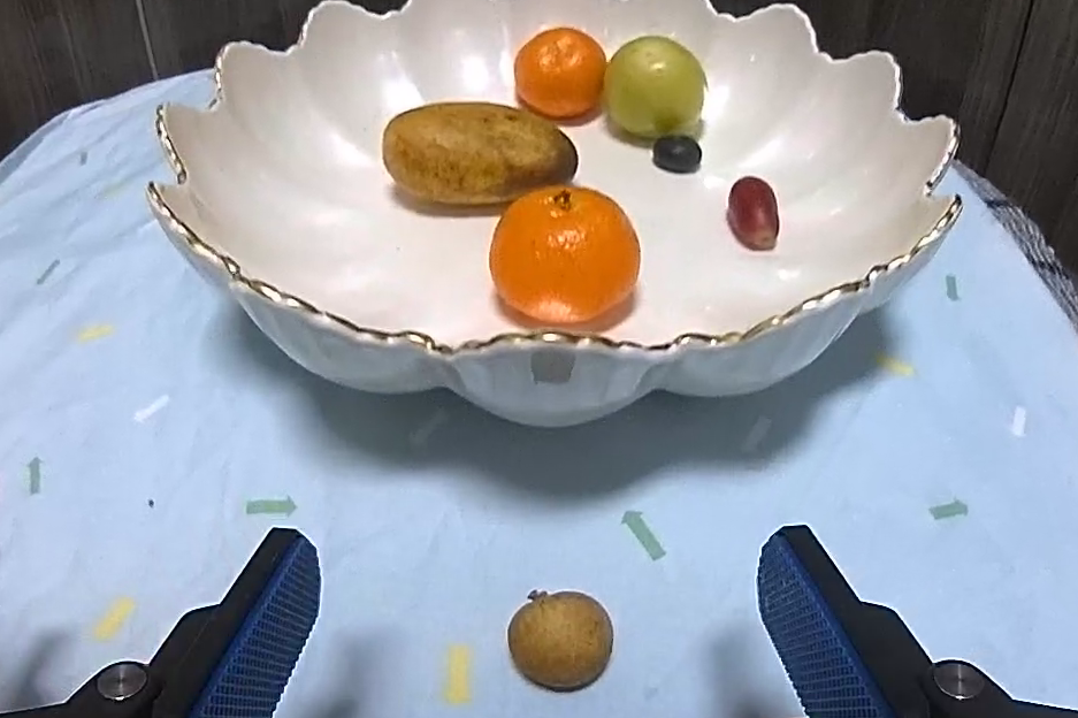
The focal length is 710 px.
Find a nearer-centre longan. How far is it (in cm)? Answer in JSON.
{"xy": [560, 638], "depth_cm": 14.4}
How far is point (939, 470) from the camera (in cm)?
18.8
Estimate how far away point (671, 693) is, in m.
0.15
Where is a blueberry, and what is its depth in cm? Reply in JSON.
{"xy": [675, 152], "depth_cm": 29.6}
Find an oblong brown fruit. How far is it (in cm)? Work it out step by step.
Location: (476, 152)
Edge pixels: (382, 156), (576, 156)
Span in the image = 576 − 382 = 194 px
Physical span ≈ 7.5 cm
Distance = focal length × physical span ÷ span in the image = 710 × 7.5 ÷ 194 = 27.4 cm
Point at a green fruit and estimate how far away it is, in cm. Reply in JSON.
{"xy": [654, 86], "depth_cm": 29.6}
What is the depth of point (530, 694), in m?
0.15
